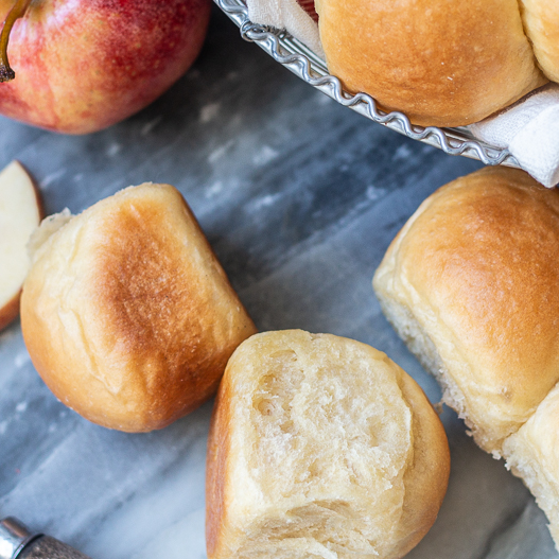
Looking through the camera, the golden brown dinner roll located at (503, 295) is about 27.1 cm away.
Along the camera's viewing axis, the apple stem located at (9, 27) is 27.4 cm out.
Seen from the camera, the surface at (6, 371) lies at a depth of 31.0 cm.
The image puts the surface at (214, 81) at a depth of 32.0 cm.
Measured point to point, the apple stem located at (9, 27) and the surface at (214, 81) are 6.3 cm apart.
Looking through the camera, the surface at (479, 527) is about 30.0 cm away.
